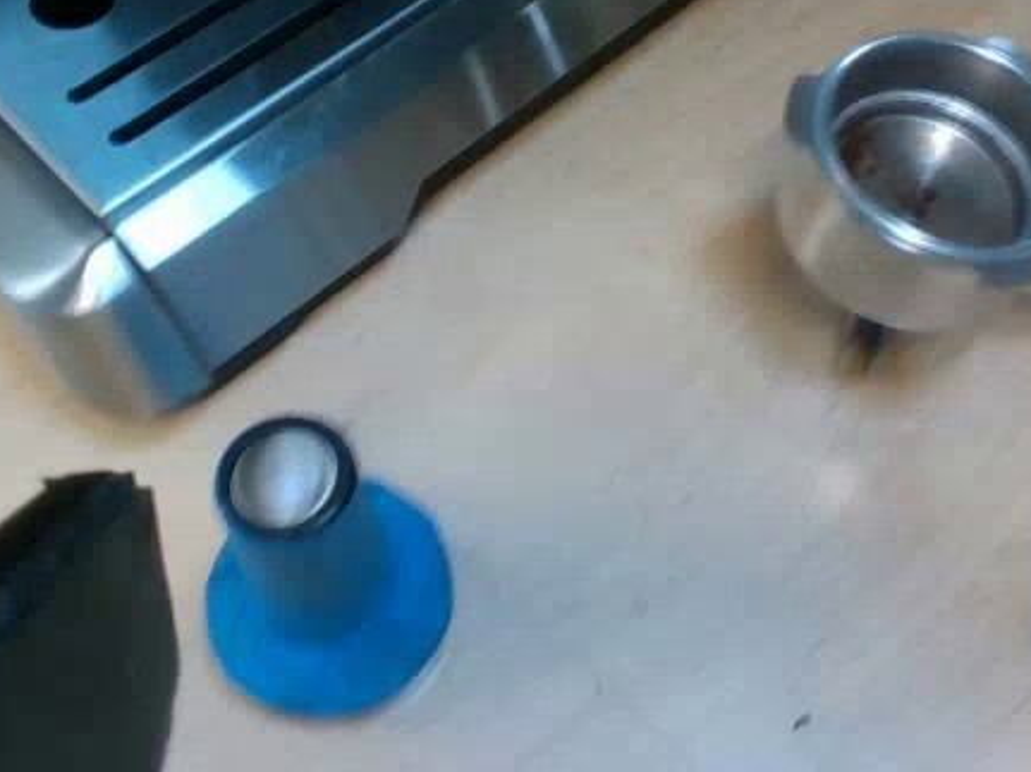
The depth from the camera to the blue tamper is 264 mm.
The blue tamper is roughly 48 mm across.
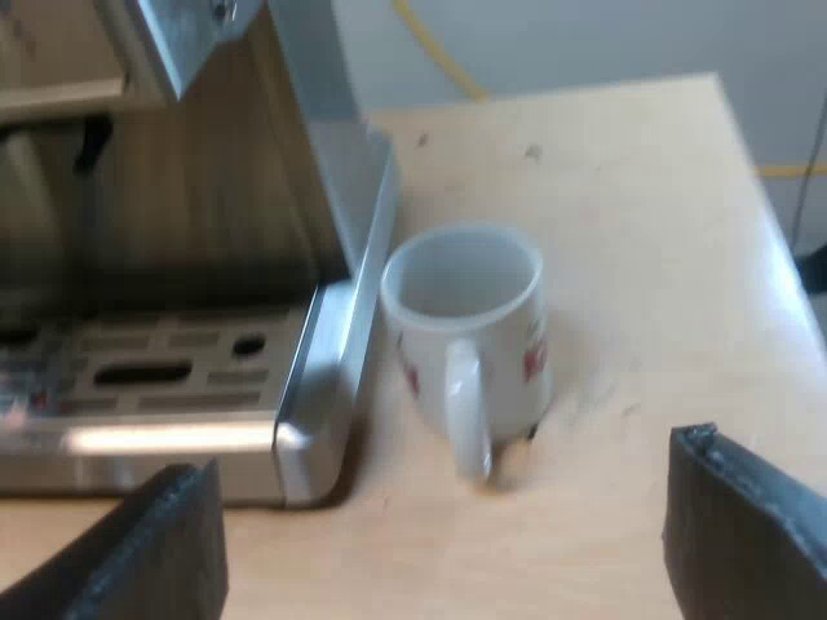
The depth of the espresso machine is 440 mm.
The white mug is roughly 76 mm across.
